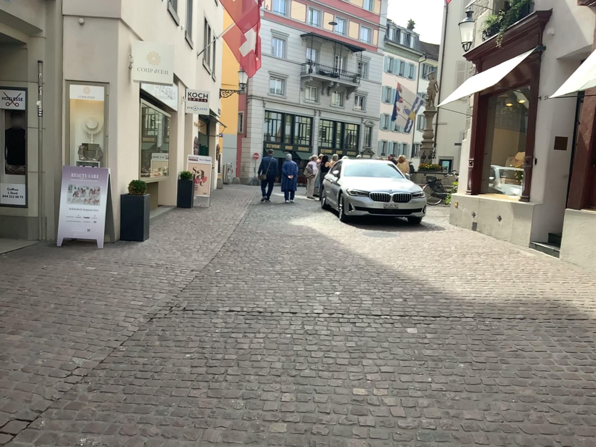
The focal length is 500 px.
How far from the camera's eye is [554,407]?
275 cm

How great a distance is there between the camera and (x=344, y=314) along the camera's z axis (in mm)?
4340

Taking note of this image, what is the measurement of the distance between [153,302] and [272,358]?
1.70 m

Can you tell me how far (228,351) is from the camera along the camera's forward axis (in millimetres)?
3516

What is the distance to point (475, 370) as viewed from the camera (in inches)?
126

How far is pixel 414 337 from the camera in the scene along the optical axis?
3.78 metres

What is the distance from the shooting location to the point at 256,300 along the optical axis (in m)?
4.76

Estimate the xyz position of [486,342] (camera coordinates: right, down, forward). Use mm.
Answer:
(1423, 872, 3676)

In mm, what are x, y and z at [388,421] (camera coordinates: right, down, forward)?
(498, 1029, 2600)

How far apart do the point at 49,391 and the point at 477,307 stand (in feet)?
11.6

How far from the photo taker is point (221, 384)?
9.90 ft

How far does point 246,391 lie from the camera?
2926 mm

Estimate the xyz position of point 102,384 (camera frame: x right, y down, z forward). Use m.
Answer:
(-1.15, 0.97, 3.01)

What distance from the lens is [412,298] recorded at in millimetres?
4848

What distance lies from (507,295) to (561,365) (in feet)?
5.72

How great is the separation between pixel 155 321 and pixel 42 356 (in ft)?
3.13

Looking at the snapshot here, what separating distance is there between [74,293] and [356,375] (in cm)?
301
